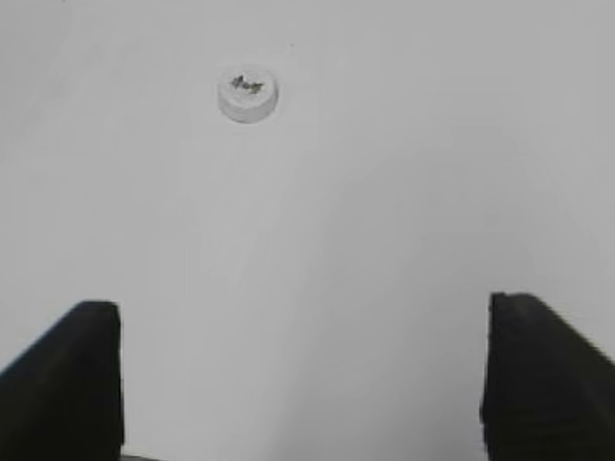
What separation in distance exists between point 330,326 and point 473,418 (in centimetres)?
7.3

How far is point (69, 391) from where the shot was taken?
0.097 m

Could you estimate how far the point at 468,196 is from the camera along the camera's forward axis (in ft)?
1.332

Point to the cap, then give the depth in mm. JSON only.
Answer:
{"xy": [248, 93], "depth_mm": 426}

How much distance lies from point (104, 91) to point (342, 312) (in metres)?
0.174

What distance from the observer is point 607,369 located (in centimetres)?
9.6

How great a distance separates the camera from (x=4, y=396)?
0.298 feet

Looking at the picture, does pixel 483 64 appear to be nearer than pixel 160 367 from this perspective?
No

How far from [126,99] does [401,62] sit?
0.489ft

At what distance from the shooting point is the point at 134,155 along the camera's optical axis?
1.355 ft

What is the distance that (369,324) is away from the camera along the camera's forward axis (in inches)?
14.72

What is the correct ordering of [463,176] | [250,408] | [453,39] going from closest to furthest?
1. [250,408]
2. [463,176]
3. [453,39]

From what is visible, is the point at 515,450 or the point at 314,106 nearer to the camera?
the point at 515,450

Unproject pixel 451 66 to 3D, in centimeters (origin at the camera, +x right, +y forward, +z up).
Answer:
(7.9, 44.6, 9.0)

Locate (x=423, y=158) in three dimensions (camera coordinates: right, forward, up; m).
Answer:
(0.059, 0.417, 0.037)

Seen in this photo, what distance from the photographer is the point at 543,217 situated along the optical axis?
0.402 metres

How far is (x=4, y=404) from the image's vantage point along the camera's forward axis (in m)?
0.089

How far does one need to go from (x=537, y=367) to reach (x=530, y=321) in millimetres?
10
